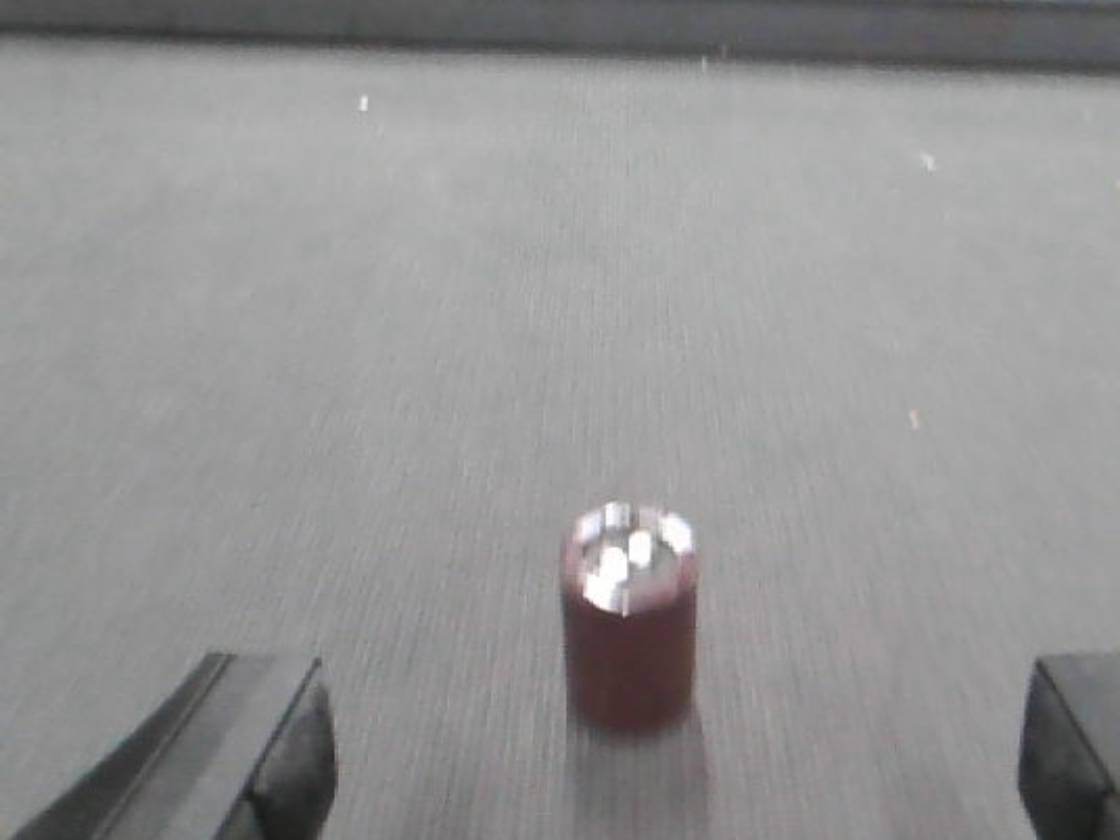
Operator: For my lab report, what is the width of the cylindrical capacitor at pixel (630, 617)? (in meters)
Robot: Maybe 0.028 m.
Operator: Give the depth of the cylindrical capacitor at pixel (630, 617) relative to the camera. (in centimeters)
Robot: 21.1 cm from the camera.
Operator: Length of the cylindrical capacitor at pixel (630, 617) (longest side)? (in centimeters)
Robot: I make the cylindrical capacitor at pixel (630, 617) about 5.3 cm.
